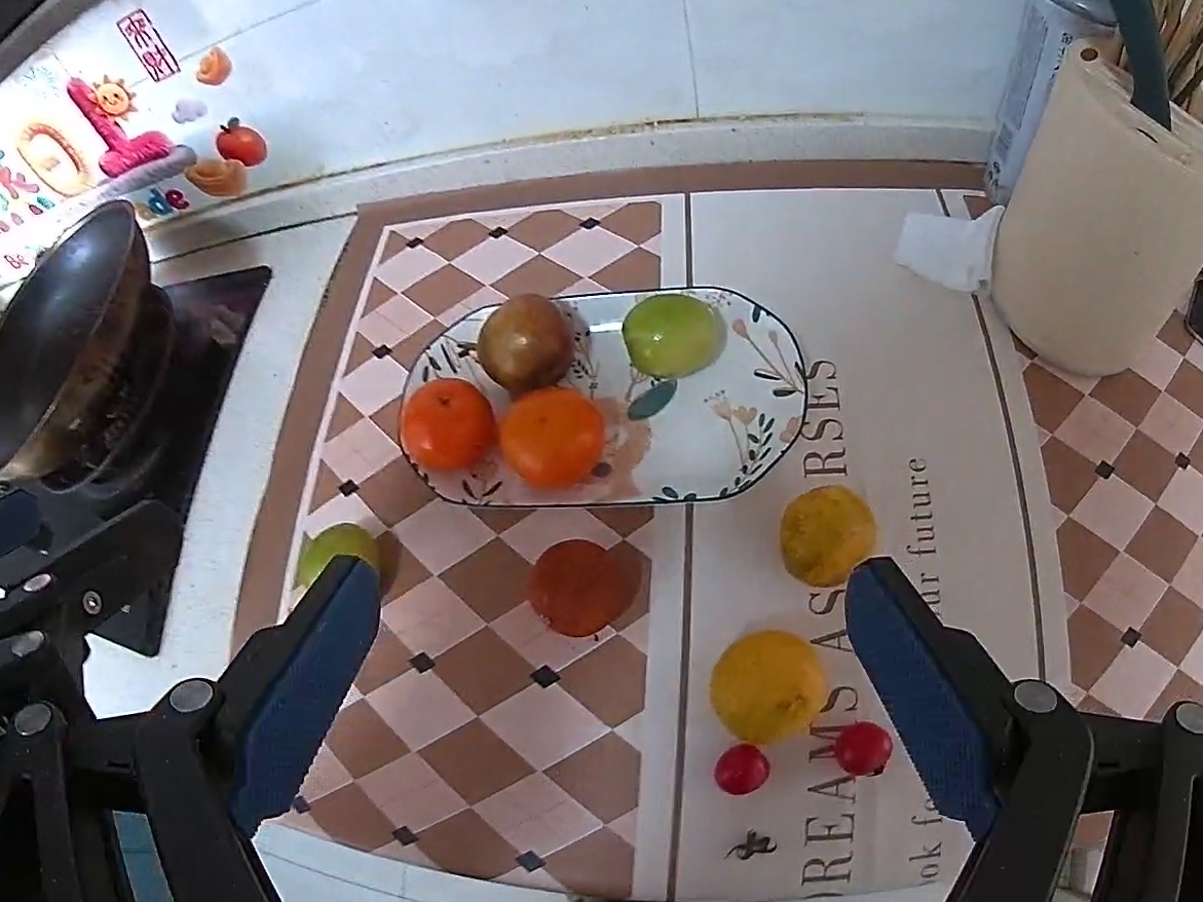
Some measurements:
Sliding the small green fruit seen at (674, 333) over to the yellow fruit seen at (765, 680) would move it in the image in this vertical direction: down.
Pushing the yellow fruit seen at (765, 680) to the fruit plate seen at (691, 439) moves it, in depth from the camera, farther
Shifting the small green fruit seen at (674, 333) onto where the fruit plate seen at (691, 439) is means going, along the camera's axes, 1 cm to the right, 7 cm down and 1 cm forward.
